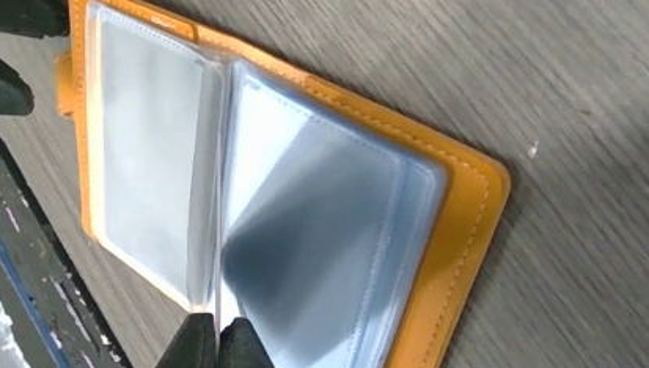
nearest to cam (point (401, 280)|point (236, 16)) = Point (401, 280)
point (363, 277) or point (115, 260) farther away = Point (115, 260)
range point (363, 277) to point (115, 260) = 14.5 centimetres
